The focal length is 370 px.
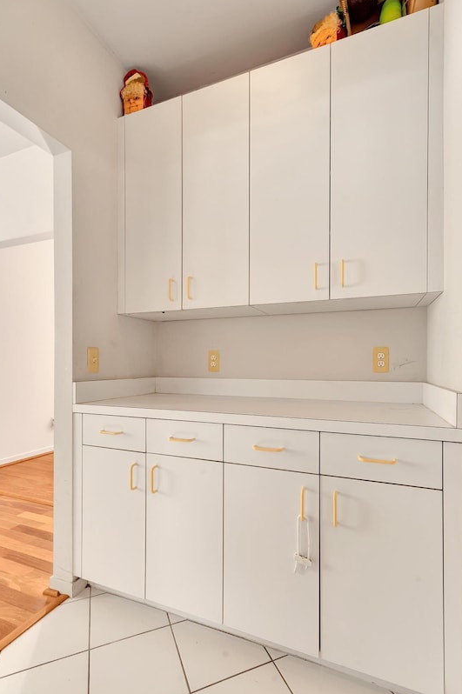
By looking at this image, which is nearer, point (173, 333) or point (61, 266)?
point (61, 266)

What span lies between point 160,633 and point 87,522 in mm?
576

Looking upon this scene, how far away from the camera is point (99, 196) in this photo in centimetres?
195

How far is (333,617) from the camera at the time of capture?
1200mm

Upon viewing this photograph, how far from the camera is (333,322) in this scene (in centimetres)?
192

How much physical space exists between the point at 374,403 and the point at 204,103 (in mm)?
1651

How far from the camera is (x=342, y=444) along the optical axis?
122 cm

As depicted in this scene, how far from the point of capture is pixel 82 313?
183cm

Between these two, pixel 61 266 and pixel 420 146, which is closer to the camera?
pixel 420 146

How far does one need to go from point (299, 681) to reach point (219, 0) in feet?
9.09

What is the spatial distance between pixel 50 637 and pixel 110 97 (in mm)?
2547

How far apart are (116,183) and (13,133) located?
1.23 metres

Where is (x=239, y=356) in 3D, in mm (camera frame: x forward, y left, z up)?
(2110, -49, -58)

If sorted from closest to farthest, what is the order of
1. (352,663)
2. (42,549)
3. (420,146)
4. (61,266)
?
1. (352,663)
2. (420,146)
3. (61,266)
4. (42,549)

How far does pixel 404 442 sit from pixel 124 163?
1932mm

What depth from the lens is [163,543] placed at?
1504 millimetres

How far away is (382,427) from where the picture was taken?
117 centimetres

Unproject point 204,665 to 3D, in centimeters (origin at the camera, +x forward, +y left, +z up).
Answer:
(127, 9, -115)

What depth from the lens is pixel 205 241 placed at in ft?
6.09

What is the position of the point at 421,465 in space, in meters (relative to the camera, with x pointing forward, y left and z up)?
(1.12, -0.58, -0.37)

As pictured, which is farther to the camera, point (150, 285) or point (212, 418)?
point (150, 285)

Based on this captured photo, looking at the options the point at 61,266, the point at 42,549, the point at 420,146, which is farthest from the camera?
the point at 42,549

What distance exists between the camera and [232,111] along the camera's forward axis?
1.80m
